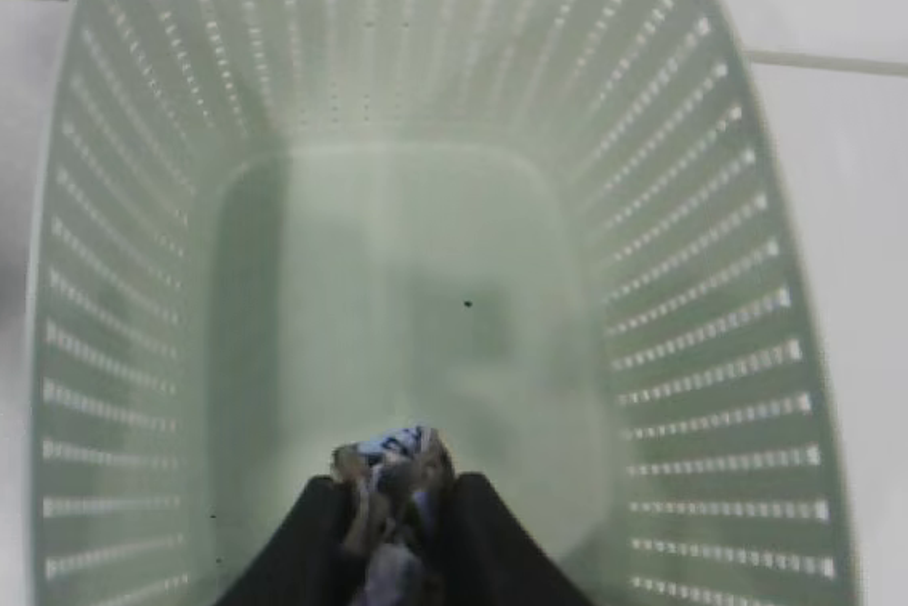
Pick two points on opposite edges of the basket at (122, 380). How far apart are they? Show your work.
Real size ~ 15.7 cm
Opposite edges: (34, 363), (814, 363)
Apparent size = 814 - 34 = 780 px
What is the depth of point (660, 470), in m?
0.222
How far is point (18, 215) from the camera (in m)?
0.250
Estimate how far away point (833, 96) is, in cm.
28.4
